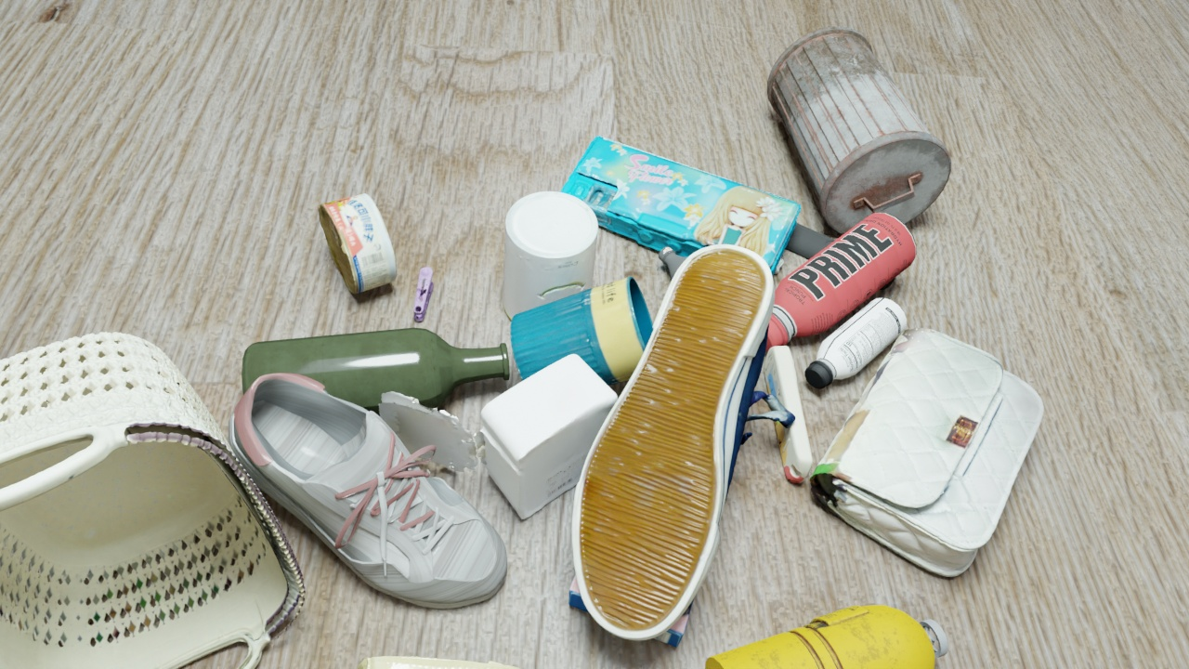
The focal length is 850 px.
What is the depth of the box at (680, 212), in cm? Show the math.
Endpoints: (570, 174), (786, 247)
True size ≈ 22.8 cm
Apparent size = √((786 − 570)² + (247 − 174)²) = 228 px
Distance = focal length × true size / apparent size = 850 × 22.8 / 228 = 85.0 cm
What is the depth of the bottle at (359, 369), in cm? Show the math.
Endpoints: (241, 376), (510, 362)
True size ≈ 22.1 cm
Apparent size = √((510 − 241)² + (376 − 362)²) = 269 px
Distance = focal length × true size / apparent size = 850 × 22.1 / 269 = 69.8 cm
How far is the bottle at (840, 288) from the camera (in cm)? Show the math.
Endpoints: (767, 341), (909, 230)
True size ≈ 16.8 cm
Apparent size = √((909 − 767)² + (341 − 230)²) = 180 px
Distance = focal length × true size / apparent size = 850 × 16.8 / 180 = 79.3 cm
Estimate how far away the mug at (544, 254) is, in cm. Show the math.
Endpoints: (546, 191), (546, 303)
True size ≈ 10.0 cm
Apparent size = 303 − 191 = 112 px
Distance = focal length × true size / apparent size = 850 × 10.0 / 112 = 75.9 cm
